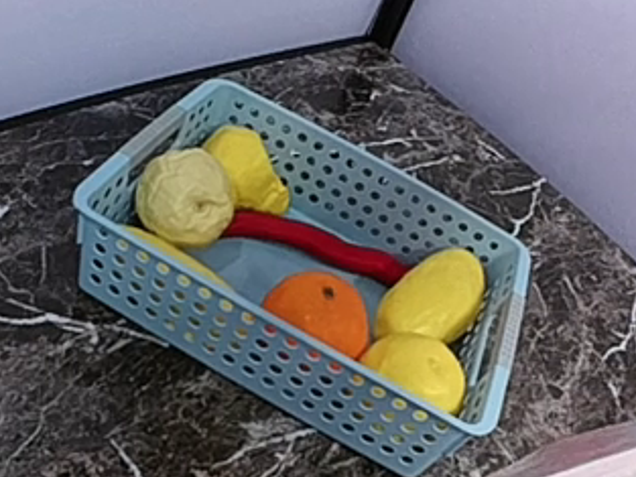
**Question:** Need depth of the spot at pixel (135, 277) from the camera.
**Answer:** About 0.428 m from the camera.

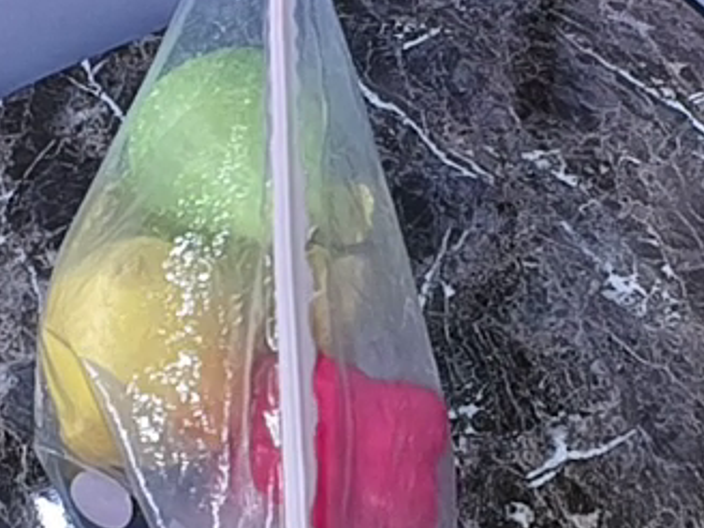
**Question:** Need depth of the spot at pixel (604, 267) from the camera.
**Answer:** About 0.451 m from the camera.

